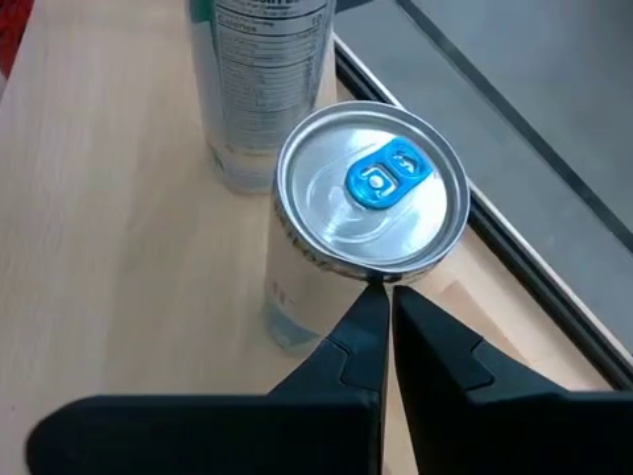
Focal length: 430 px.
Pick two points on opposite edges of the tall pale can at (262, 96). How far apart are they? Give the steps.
Real span ≈ 5.0 cm
Opposite edges: (199, 96), (317, 96)
Span in pixels = 317 - 199 = 118 px
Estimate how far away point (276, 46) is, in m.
0.151
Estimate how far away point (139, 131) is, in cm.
25.1
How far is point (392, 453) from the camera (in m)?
0.328
